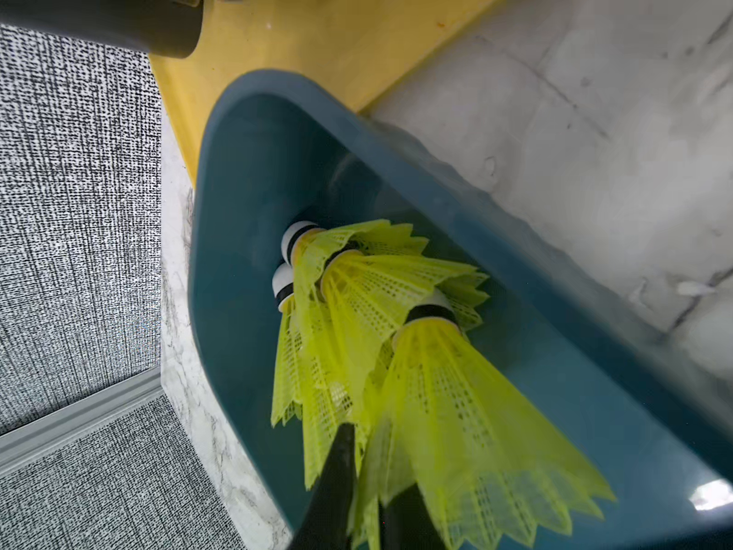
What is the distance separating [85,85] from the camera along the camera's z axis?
0.878 ft

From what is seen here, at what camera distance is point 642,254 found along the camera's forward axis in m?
0.092

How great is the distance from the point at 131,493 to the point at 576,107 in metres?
0.714

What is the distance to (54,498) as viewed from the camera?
0.466 meters

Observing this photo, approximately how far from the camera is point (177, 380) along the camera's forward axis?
482mm

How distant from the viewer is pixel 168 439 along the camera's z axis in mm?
568

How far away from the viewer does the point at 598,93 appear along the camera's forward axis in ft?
0.290

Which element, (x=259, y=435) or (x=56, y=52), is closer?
(x=259, y=435)

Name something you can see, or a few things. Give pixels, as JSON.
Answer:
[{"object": "top shuttlecock", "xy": [449, 395]}]

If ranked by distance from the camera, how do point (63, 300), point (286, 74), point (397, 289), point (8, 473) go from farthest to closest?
point (8, 473) → point (63, 300) → point (397, 289) → point (286, 74)

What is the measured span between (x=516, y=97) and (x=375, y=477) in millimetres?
113

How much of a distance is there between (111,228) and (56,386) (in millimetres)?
301

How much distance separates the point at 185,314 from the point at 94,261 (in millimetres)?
136

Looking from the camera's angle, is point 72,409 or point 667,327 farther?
point 72,409

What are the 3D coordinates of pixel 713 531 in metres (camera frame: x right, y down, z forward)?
(0.109, 0.075, 0.100)

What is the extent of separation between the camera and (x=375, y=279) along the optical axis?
0.108 metres

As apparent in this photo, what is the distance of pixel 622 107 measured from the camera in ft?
0.282

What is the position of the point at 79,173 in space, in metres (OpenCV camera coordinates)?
(-0.297, -0.098, 0.311)
